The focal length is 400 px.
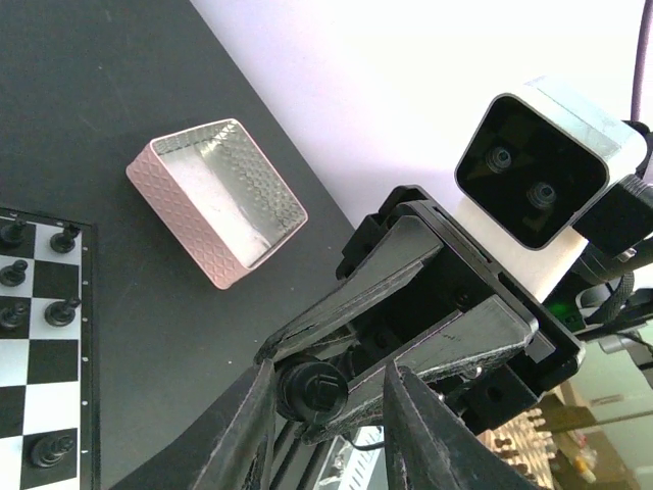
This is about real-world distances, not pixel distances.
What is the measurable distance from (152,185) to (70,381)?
20.8cm

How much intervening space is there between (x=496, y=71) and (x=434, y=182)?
20.1cm

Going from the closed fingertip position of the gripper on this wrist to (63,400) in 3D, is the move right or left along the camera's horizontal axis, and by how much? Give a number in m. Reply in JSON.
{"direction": "left", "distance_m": 0.185}

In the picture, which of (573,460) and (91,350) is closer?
(91,350)

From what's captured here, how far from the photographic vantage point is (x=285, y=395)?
10.3 cm

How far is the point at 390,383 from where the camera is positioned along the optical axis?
0.082 m

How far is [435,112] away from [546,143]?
60.7 cm

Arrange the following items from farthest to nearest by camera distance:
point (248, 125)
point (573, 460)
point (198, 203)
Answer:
point (573, 460), point (248, 125), point (198, 203)

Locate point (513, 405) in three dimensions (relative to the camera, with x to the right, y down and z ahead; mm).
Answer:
(74, 63, 158)

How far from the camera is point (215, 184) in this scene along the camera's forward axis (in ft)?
1.720

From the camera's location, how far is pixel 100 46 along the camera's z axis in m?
0.480

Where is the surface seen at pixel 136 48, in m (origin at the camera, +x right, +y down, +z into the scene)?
(-0.256, -0.266, 0.528)

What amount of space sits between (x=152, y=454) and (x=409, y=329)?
10.33 inches

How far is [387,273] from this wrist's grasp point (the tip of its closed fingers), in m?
0.053

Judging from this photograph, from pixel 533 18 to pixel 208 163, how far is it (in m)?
0.515

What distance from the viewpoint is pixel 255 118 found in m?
0.678

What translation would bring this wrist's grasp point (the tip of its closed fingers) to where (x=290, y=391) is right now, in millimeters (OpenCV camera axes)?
(-10, 4, 7)

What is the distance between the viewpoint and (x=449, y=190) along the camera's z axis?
722 mm

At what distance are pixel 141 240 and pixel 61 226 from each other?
0.259ft

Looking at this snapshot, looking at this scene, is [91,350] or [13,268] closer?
[13,268]

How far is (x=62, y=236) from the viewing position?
314 millimetres

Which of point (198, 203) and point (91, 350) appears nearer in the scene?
point (91, 350)

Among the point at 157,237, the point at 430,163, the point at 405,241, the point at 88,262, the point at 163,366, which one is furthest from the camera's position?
the point at 430,163

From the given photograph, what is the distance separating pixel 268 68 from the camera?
749mm

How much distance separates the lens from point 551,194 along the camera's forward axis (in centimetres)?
12.4

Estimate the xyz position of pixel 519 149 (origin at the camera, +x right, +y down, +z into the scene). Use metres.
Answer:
(0.061, -0.031, 0.126)

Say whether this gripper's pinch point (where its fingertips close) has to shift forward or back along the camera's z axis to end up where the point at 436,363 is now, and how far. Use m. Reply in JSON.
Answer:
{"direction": "forward", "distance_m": 0.027}
